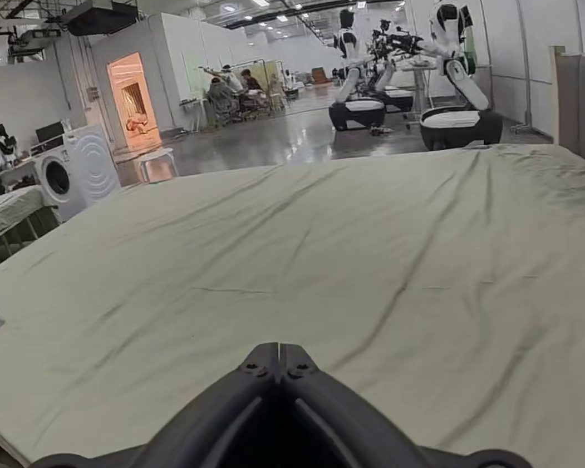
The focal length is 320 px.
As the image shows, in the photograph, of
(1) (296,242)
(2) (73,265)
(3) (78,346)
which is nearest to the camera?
(3) (78,346)

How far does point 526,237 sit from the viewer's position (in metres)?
0.483

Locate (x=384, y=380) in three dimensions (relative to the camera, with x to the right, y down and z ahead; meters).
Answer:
(0.101, 0.161, 0.316)

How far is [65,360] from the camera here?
15.43 inches

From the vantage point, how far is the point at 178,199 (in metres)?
1.025

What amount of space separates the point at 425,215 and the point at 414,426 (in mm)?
466

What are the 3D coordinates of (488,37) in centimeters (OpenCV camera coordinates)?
(259.6, -248.9, 307.4)

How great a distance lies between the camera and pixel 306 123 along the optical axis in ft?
17.470

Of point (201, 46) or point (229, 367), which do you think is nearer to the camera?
point (229, 367)

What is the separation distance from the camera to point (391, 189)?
0.791 meters

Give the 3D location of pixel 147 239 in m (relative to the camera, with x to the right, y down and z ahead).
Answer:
(-0.377, 0.016, 0.770)

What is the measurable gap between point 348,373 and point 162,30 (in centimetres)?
816.8

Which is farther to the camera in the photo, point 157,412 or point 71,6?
point 71,6

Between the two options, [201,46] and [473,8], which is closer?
[473,8]

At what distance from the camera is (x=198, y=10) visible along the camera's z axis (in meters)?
7.182

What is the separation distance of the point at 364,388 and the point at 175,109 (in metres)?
8.002

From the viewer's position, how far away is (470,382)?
285 mm

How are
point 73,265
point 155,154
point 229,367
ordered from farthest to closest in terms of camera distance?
point 155,154 > point 73,265 > point 229,367

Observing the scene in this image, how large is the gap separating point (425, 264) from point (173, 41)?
8.183 meters

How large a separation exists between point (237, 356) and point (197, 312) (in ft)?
0.416

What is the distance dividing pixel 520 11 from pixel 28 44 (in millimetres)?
9041

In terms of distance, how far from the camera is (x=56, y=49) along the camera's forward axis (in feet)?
18.441

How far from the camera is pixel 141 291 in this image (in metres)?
0.547
